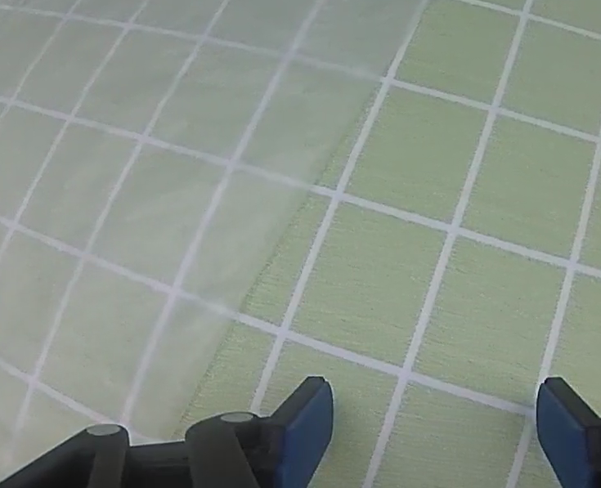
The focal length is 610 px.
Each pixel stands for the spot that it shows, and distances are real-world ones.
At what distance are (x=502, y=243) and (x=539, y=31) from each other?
8.8 centimetres

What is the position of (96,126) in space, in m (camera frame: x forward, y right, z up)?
(0.224, -0.080, 0.044)

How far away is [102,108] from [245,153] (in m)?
0.067

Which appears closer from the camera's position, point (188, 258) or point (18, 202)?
point (188, 258)

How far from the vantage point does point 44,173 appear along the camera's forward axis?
221 mm

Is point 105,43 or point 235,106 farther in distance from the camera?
point 105,43

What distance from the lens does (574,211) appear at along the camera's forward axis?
17.8 centimetres

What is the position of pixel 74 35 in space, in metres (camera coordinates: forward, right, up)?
(0.246, -0.103, 0.090)

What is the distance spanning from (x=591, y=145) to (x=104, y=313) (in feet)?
0.563

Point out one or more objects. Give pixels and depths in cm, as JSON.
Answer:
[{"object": "green cutting mat", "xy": [599, 176], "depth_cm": 18.0}]

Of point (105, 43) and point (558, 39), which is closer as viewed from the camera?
point (558, 39)

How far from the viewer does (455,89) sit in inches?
7.93

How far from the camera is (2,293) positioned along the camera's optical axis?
207 mm

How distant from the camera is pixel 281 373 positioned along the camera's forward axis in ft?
0.583

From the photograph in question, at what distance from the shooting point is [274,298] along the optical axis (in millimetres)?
186

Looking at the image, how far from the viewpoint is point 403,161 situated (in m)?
0.195

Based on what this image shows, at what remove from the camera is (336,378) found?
0.174 m

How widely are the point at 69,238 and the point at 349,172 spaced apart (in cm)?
10.2
